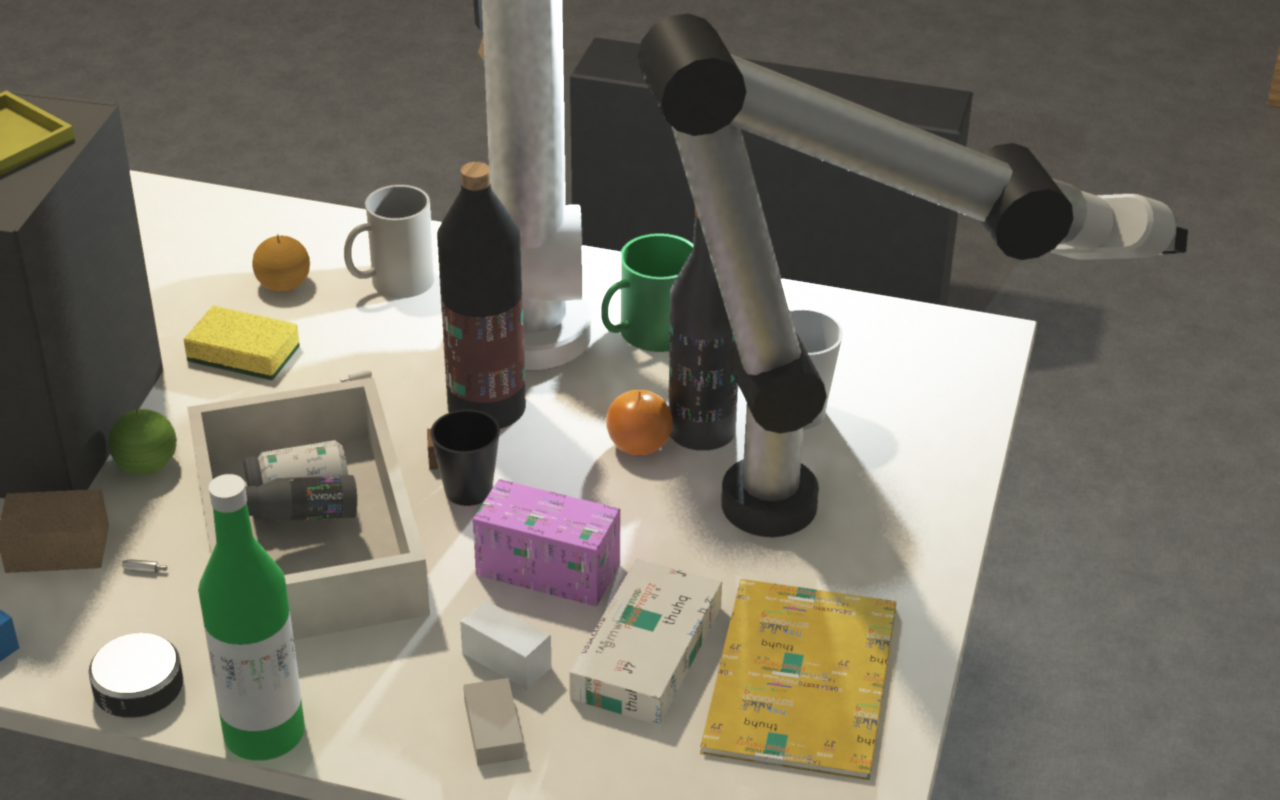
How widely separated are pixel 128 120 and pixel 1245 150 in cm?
235.6

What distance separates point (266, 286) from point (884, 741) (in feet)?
3.204

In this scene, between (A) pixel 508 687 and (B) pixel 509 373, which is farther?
(B) pixel 509 373

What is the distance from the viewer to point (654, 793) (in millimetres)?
1877

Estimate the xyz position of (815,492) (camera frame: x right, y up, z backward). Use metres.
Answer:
(0.183, -0.097, -2.156)

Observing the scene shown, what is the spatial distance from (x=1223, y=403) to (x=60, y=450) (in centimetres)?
223.2

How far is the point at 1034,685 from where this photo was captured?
3112 millimetres

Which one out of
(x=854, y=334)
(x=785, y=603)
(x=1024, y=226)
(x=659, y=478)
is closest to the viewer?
(x=1024, y=226)

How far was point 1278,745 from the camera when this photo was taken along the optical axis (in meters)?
3.021

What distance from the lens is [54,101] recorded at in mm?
2155

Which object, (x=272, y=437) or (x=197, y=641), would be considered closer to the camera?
(x=197, y=641)

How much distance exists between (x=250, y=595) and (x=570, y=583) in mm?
382

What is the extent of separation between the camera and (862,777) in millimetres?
1893

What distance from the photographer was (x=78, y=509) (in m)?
2.100

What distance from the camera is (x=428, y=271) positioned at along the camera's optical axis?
8.140 ft

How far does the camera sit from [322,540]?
2137 mm

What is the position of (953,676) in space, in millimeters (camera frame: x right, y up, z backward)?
(303, -267, -1996)
